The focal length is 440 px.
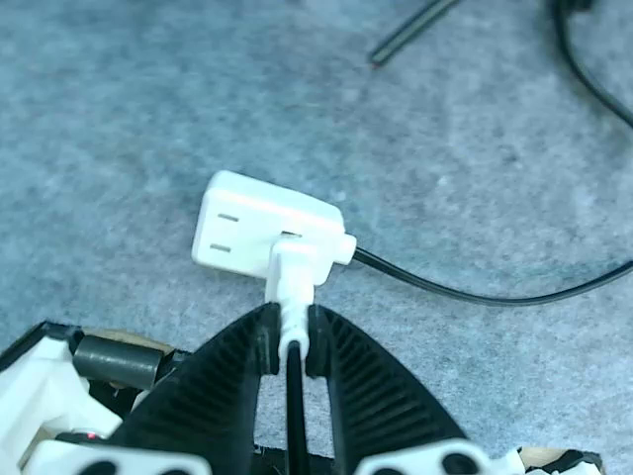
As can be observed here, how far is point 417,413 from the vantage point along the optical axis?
0.089 metres

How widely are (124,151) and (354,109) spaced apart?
0.079 m

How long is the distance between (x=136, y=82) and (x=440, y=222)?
11.7cm

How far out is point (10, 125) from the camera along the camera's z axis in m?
0.145

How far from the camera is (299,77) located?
14.3cm

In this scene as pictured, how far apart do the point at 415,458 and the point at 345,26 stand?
119 millimetres

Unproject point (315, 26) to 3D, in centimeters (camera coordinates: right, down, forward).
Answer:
(-0.4, -6.5, 13.6)

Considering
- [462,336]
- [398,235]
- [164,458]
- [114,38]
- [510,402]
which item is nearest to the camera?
[164,458]

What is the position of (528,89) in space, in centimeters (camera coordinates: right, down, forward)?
(6.7, -5.0, 14.9)

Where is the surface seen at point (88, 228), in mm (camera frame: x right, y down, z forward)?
(-88, -4, 165)

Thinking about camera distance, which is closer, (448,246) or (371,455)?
(371,455)

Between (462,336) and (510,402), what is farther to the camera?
(510,402)

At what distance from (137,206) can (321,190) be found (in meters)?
0.067

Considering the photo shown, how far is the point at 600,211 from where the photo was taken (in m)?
0.174

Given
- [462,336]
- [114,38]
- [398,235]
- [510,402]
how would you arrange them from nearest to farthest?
[114,38] < [398,235] < [462,336] < [510,402]

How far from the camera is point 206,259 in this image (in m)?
0.159

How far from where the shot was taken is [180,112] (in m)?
0.146

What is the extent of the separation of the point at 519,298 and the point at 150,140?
16.1 centimetres

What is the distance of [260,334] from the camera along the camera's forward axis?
11.1cm

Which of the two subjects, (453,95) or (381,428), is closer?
(381,428)

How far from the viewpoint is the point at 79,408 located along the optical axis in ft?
0.582

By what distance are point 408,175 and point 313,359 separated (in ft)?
0.257

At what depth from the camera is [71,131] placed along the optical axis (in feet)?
0.483
